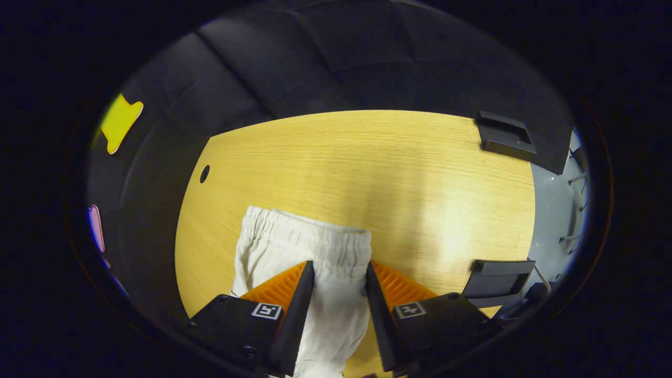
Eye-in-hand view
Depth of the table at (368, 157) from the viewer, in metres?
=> Somewhere near 0.185 metres.
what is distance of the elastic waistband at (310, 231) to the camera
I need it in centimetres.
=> 16.1 centimetres or so.
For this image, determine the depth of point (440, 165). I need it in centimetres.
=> Point (440, 165) sits about 14.6 centimetres away.
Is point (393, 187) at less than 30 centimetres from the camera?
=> yep
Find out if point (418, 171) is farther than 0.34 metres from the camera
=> nope
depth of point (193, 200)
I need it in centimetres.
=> It's 35.1 centimetres away.
